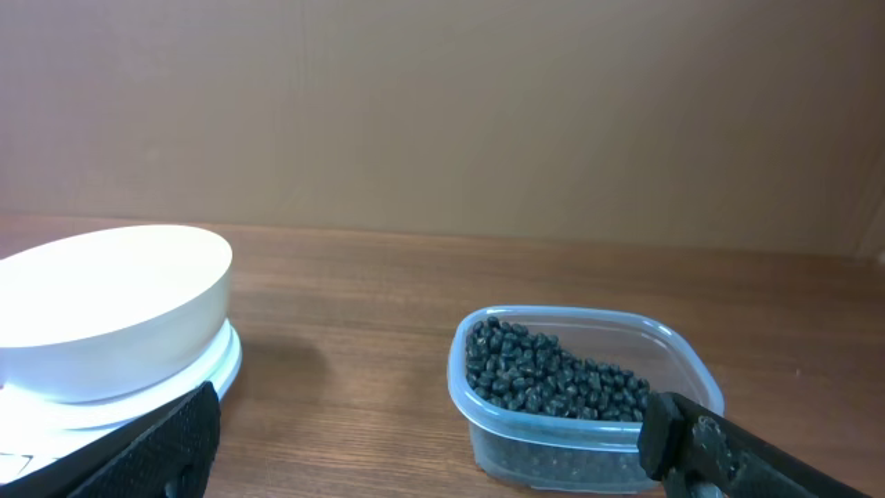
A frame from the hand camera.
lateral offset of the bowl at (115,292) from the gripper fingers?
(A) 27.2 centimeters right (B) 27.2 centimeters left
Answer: B
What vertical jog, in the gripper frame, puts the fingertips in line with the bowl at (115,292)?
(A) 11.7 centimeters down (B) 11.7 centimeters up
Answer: A
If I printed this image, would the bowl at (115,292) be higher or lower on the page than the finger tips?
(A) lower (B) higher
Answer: B
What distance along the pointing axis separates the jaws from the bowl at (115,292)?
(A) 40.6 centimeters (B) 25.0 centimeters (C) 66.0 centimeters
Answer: B
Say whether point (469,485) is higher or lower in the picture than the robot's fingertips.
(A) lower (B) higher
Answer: A
